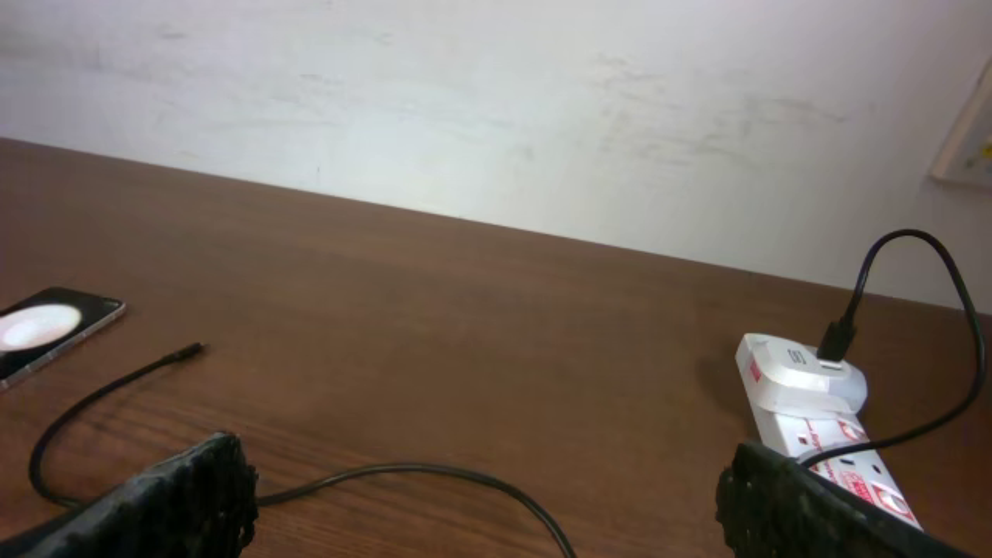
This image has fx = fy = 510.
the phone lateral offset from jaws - Left by 12.8 inches
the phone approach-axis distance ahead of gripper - 10.1 inches
